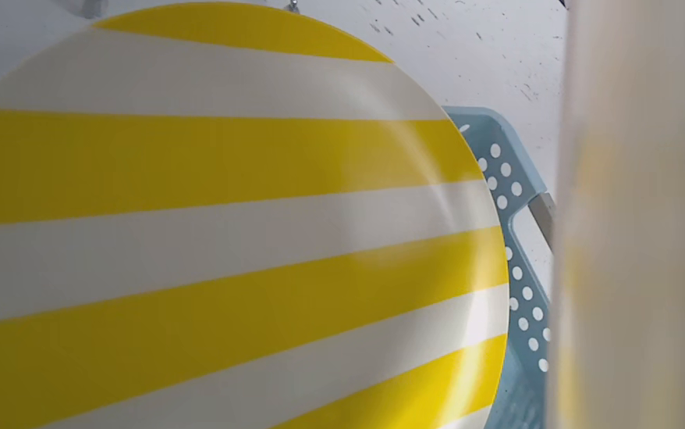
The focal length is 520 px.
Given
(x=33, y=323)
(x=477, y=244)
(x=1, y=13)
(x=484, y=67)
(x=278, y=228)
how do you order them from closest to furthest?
(x=33, y=323)
(x=278, y=228)
(x=477, y=244)
(x=1, y=13)
(x=484, y=67)

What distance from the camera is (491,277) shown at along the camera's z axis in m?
0.317

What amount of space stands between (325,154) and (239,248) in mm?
57

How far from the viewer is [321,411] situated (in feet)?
0.869

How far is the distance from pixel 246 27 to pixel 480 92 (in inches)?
11.80

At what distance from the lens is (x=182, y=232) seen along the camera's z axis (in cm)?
25.3

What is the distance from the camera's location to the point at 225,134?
0.259m

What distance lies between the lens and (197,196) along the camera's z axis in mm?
256

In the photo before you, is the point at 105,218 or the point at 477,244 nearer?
the point at 105,218

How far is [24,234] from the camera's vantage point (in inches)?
8.97

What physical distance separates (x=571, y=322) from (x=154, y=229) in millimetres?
201

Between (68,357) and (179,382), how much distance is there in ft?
0.123

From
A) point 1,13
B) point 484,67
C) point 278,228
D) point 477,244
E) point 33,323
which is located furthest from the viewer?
point 484,67

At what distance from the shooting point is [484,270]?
0.315 m

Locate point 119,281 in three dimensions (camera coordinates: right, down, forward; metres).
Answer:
(-0.078, 0.023, 0.242)

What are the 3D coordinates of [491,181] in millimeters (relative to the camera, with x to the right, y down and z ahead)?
(101, -20, 343)

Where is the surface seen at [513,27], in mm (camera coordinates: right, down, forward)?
(202, -209, 591)

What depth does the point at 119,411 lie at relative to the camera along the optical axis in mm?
236

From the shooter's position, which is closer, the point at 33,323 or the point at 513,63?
the point at 33,323

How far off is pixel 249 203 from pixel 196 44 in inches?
2.63

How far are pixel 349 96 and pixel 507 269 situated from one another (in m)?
0.146

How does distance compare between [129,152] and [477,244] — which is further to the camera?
[477,244]

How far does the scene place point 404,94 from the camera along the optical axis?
29.4cm
